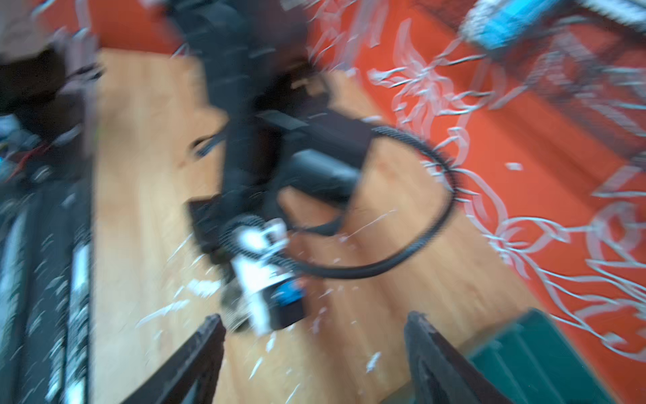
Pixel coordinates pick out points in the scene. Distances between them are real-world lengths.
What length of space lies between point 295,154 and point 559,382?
1.609ft

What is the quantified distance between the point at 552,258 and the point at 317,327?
0.518 meters

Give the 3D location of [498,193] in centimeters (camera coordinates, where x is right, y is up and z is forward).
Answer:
(43.2, 0.5, 53.2)

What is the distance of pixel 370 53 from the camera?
782 millimetres

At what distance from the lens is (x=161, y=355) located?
0.817 ft

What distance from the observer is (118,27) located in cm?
52.8

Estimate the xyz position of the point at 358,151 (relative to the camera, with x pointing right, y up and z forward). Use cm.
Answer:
(3.1, 2.9, 16.0)

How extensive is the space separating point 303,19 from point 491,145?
557 mm

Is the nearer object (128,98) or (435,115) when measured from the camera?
(128,98)

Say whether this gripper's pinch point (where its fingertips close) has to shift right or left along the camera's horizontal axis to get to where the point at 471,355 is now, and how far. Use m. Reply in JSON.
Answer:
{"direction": "right", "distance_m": 0.187}

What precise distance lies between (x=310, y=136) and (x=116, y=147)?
1.288 feet

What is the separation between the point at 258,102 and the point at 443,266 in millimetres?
456

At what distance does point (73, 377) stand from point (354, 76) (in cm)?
95.0

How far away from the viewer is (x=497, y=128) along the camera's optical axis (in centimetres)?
51.4

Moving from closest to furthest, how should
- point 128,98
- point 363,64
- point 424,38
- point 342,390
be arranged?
point 342,390 → point 128,98 → point 424,38 → point 363,64

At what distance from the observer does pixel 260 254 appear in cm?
19.4

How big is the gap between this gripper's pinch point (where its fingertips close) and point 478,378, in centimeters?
5.6

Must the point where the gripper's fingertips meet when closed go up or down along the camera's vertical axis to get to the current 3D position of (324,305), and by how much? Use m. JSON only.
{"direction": "down", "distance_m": 0.101}

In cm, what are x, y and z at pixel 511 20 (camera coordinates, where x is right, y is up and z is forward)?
(30.4, 25.3, 35.0)

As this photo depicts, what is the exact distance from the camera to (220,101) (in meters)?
0.151

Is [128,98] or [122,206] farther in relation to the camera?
[128,98]

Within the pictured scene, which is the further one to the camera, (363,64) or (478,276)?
(363,64)

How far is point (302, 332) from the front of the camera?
0.304 m

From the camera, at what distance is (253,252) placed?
194mm

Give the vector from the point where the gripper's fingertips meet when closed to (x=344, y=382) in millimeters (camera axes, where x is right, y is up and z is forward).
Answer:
(38, -171, 193)

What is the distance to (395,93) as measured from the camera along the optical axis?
723 mm

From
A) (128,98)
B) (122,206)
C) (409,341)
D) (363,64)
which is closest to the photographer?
(409,341)
